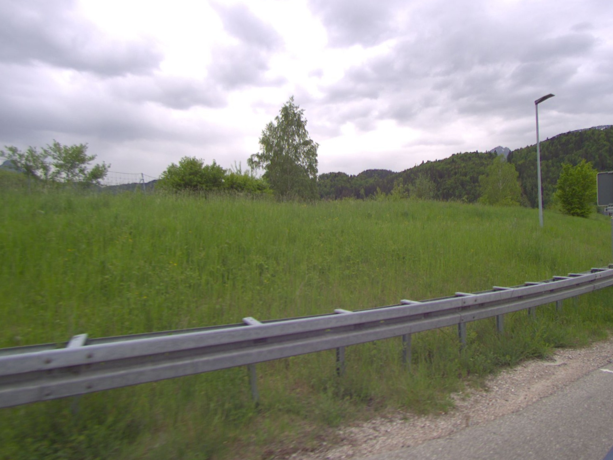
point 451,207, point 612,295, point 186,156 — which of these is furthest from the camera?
point 451,207

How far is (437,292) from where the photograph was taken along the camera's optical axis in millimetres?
7272

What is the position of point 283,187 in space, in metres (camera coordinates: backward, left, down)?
(-37.56, 2.07, -3.83)

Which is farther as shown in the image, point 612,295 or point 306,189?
point 306,189

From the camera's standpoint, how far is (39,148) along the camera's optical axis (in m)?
12.8

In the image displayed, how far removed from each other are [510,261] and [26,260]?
9360mm

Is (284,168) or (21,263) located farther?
(284,168)

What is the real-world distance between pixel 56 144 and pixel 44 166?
999mm

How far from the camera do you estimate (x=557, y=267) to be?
940 centimetres

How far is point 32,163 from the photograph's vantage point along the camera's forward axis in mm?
12697

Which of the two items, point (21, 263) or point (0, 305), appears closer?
point (0, 305)

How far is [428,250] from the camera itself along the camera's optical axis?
31.1ft

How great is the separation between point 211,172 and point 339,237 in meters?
10.9

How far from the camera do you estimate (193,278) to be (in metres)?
5.95

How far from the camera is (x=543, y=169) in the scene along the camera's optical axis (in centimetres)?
1783

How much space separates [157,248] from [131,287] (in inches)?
47.3

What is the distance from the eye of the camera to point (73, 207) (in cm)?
917

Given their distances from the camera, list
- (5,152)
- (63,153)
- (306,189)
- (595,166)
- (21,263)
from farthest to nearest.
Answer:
1. (595,166)
2. (306,189)
3. (63,153)
4. (5,152)
5. (21,263)

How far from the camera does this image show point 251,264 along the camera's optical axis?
681cm

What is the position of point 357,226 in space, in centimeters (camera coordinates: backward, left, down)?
(-1101, -141, -9)

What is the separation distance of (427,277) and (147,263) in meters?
5.02

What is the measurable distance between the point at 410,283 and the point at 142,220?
5198 mm

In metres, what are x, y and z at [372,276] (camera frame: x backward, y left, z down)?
(-7.51, -1.25, 0.85)
